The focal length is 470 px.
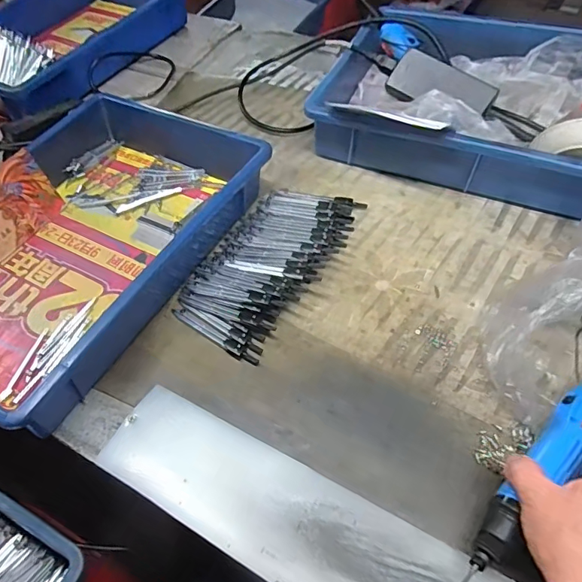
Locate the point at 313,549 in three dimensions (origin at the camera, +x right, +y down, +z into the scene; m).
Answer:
(0.016, 0.200, 0.354)

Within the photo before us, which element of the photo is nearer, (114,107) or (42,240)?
(42,240)

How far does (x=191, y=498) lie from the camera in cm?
37.3

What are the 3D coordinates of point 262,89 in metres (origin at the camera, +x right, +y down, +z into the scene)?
(-0.053, -0.317, 0.775)

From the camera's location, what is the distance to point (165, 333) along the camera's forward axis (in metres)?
0.485

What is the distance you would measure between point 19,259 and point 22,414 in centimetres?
26.3

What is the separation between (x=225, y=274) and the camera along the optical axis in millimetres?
517

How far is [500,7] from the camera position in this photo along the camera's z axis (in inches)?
88.04

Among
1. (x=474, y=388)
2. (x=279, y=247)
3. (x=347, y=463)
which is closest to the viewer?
(x=347, y=463)

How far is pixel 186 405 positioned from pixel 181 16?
777 millimetres

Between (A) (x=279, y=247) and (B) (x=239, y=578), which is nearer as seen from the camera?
(B) (x=239, y=578)

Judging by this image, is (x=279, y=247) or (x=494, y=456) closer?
(x=494, y=456)

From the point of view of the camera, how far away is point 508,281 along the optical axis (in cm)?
55.1

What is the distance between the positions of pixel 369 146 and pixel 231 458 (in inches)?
16.94

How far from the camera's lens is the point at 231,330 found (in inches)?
19.14

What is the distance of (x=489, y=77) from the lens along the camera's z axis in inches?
25.85

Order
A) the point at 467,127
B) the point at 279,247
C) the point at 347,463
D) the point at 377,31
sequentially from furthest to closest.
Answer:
the point at 377,31 > the point at 467,127 > the point at 279,247 > the point at 347,463

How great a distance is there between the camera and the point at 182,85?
0.793 m

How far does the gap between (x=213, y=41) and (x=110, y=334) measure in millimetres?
670

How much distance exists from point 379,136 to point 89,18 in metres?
0.697

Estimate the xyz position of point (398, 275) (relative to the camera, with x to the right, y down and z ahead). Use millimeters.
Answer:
(114, -14, 552)

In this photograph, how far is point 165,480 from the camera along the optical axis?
1.241 feet

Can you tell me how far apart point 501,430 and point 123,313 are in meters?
0.356
